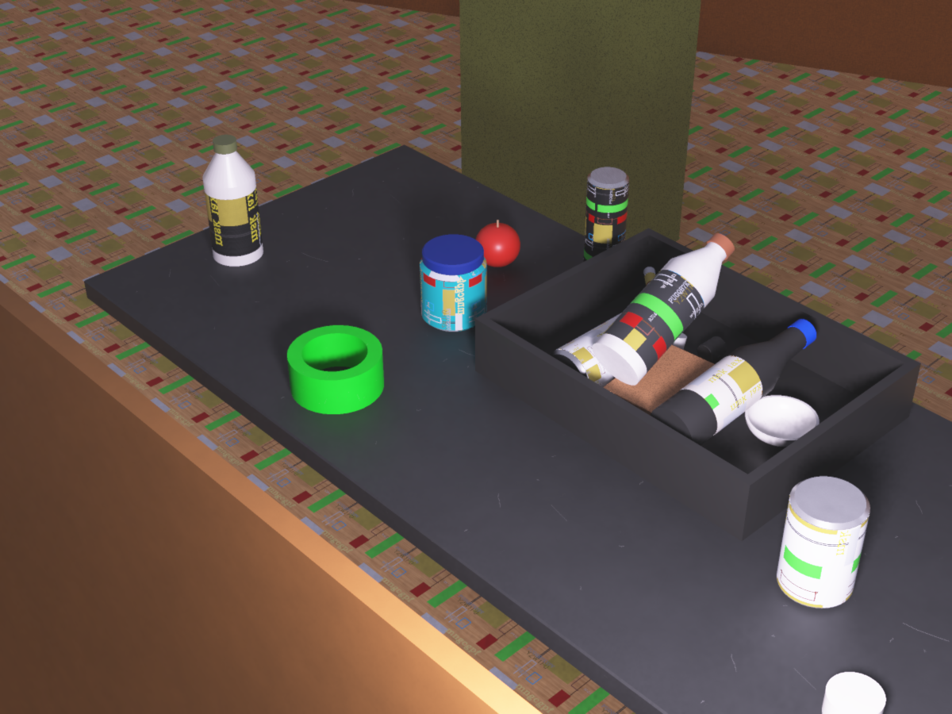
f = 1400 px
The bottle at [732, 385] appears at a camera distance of 4.9 ft.
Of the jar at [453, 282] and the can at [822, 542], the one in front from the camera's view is the can.
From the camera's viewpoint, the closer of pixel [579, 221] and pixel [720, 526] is pixel [720, 526].
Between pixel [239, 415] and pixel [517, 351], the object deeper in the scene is pixel [239, 415].
